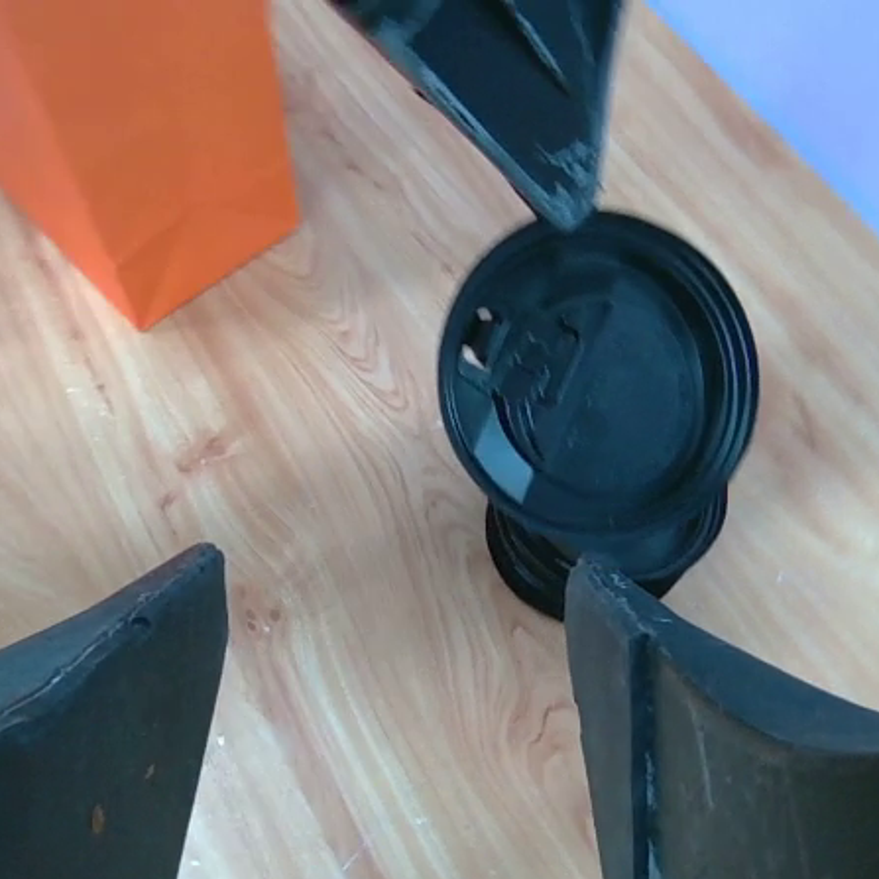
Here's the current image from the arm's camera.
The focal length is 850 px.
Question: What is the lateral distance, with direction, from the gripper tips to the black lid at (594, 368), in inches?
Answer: To line the gripper up with the black lid at (594, 368), it needs to move 2.1in right.

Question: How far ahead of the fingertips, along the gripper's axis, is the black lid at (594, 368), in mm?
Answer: The remaining forward travel before the fingers are even with the black lid at (594, 368) is 96mm.

